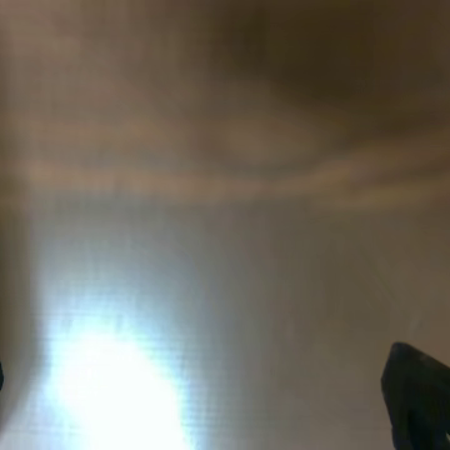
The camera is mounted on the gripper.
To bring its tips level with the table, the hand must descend 13 centimetres.
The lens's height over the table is 22 centimetres.
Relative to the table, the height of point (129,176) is 0 centimetres.
